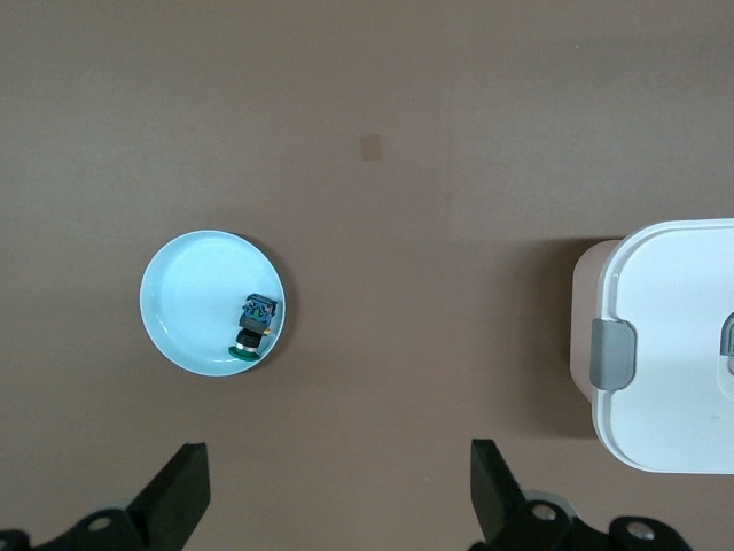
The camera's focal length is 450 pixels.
(1) If you stood in front of the camera looking at it, would the light blue plate located at (189,303) be on your right?
Solution: Yes.
(2) In an unaltered print of this photo, which half, right or left, should you tell a friend to check for the blue-green switch?
Solution: Left.
(3) Does a rightward nudge carry the blue-green switch toward the centre or away from the centre of the image?
Solution: Toward the centre.
